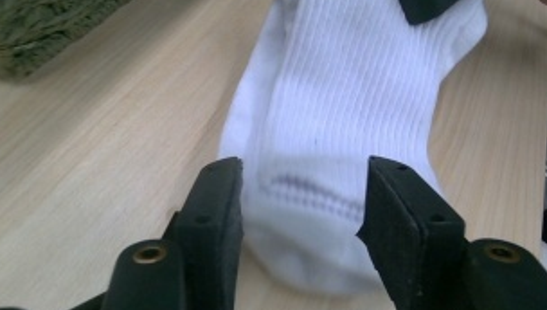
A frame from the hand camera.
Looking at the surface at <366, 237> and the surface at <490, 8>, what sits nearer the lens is the surface at <366, 237>.
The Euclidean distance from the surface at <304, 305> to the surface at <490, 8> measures 264 millimetres.
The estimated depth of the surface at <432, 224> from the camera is 71 millimetres.
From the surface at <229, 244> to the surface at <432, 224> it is 39 millimetres.
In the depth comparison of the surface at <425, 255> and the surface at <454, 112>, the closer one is the surface at <425, 255>.
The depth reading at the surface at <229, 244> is 79 millimetres.
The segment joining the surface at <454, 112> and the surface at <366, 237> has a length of 143 millimetres.
